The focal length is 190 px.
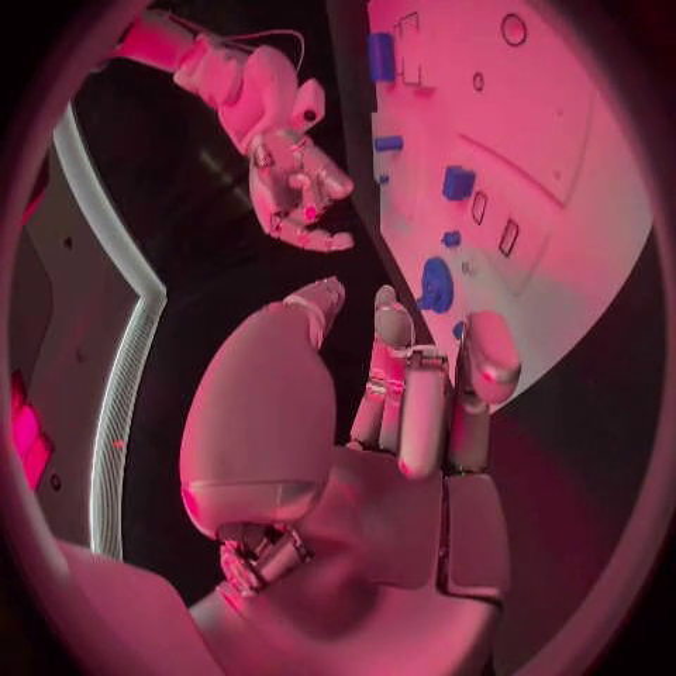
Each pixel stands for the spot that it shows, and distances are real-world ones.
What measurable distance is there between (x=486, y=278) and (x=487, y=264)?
0.038ft

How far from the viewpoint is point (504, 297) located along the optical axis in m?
0.125

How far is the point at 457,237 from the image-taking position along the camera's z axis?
168 millimetres

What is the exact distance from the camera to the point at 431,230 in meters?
0.221

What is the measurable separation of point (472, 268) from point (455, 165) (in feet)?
0.276

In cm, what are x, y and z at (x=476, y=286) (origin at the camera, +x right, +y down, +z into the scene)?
(13.7, -4.2, 16.1)

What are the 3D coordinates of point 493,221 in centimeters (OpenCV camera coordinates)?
(12.1, -7.4, 11.2)

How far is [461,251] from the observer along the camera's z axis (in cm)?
17.3

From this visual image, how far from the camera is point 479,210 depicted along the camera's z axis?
123 millimetres

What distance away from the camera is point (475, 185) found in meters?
0.119

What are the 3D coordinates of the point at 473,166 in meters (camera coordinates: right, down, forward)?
(0.113, -0.117, 0.113)

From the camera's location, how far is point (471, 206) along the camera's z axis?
0.132 meters

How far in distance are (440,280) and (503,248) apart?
103 mm

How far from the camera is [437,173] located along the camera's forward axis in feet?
0.547

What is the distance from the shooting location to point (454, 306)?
214mm
